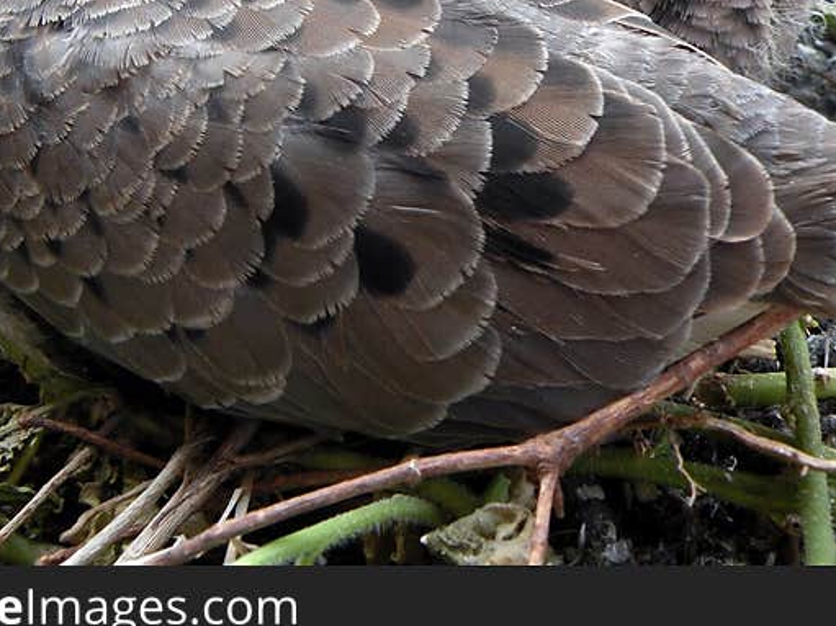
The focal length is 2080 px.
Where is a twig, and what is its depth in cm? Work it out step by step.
Location: (488, 456)
Endpoints: (139, 559), (792, 314)
Span in the image = √((792 − 139)² + (559 − 314)²) = 697 px
True span ≈ 8.7 cm
Depth = focal length × true span / span in the image = 2080 × 8.7 / 697 = 26.0 cm
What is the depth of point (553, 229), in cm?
27.0
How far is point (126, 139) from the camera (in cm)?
27.9
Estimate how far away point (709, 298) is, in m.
0.271
